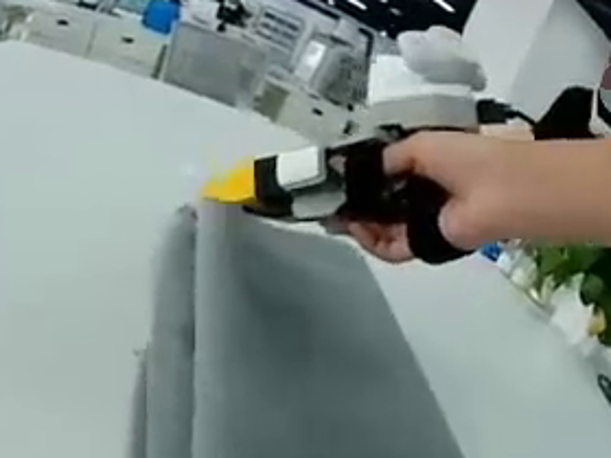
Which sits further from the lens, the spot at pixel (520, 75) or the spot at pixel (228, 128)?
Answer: the spot at pixel (520, 75)
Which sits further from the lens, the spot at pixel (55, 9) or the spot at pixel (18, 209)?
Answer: the spot at pixel (55, 9)
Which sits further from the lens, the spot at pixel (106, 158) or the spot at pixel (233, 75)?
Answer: the spot at pixel (233, 75)
